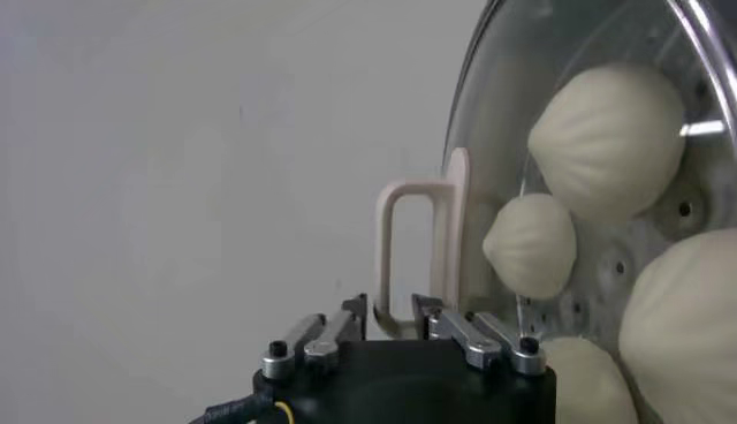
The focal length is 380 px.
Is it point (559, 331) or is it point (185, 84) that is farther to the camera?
point (185, 84)

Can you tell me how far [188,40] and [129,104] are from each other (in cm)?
11.5

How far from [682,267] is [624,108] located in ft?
0.265

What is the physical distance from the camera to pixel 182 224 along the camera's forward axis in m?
0.511

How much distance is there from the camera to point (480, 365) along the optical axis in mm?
154

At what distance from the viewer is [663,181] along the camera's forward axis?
16.9 cm

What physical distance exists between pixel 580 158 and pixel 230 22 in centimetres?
46.7

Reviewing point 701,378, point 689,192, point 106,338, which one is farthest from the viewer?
point 106,338

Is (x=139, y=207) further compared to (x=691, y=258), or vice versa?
(x=139, y=207)

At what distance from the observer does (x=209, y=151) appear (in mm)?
500

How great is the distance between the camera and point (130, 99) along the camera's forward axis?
1.621 feet

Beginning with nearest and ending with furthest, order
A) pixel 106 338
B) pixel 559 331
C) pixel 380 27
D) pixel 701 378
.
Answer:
pixel 701 378
pixel 559 331
pixel 380 27
pixel 106 338

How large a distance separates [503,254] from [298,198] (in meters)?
0.312

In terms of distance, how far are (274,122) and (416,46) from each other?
20.9cm

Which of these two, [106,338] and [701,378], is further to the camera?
[106,338]

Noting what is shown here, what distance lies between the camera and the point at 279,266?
1.699ft

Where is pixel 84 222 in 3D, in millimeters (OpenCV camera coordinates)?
(-394, 10, 513)

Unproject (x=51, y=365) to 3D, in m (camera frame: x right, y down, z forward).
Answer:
(-0.460, 0.214, 0.536)

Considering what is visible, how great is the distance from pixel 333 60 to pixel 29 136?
1.375 ft

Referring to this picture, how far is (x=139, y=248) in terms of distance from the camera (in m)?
0.516

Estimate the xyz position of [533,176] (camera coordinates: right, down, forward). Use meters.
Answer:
(0.121, -0.029, 0.283)

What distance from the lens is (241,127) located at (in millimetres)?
496

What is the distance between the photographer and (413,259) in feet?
1.700
